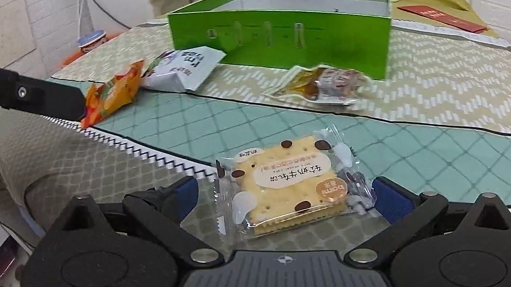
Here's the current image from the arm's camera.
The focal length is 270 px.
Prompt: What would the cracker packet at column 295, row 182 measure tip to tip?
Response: About 0.086 metres.

